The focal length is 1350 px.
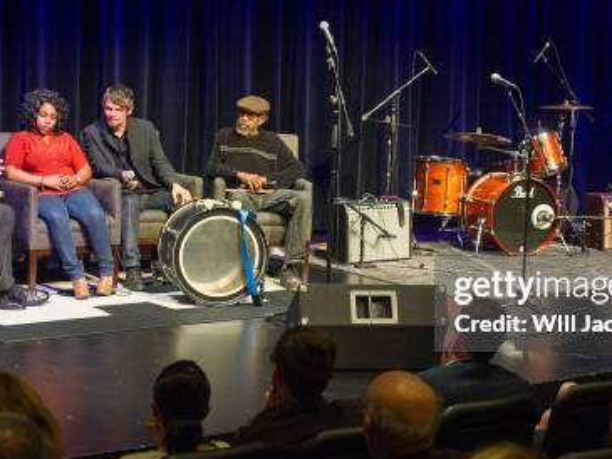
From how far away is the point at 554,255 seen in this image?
940cm

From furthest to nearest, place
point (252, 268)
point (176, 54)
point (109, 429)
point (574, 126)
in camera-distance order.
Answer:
point (574, 126) → point (176, 54) → point (252, 268) → point (109, 429)

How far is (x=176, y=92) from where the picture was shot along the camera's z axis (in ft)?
29.7

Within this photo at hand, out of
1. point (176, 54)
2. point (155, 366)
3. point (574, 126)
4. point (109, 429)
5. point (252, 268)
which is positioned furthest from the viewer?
point (574, 126)

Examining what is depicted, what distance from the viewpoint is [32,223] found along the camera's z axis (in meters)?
6.98

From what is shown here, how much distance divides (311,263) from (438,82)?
2.33 meters

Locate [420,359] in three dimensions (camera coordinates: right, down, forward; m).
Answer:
(0.43, 0.49, 5.14)

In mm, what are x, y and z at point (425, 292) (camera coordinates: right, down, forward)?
(455, 240, 5179)

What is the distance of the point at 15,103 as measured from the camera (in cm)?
837

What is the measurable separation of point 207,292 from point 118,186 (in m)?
0.84

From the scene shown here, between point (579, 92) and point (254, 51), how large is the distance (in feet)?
9.67

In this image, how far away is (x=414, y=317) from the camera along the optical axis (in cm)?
512

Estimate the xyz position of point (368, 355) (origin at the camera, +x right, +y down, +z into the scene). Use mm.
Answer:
(237, 482, 5173)

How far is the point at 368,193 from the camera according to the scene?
9.88 meters

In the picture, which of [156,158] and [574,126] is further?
[574,126]

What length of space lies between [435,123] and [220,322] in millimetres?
4088

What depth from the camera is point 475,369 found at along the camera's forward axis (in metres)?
4.14

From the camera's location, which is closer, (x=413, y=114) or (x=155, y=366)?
(x=155, y=366)

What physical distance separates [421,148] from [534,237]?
1.40m

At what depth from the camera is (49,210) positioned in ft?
23.3

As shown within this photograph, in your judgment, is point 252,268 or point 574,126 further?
point 574,126

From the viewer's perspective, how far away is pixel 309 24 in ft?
31.4

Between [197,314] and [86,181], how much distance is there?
3.44 feet
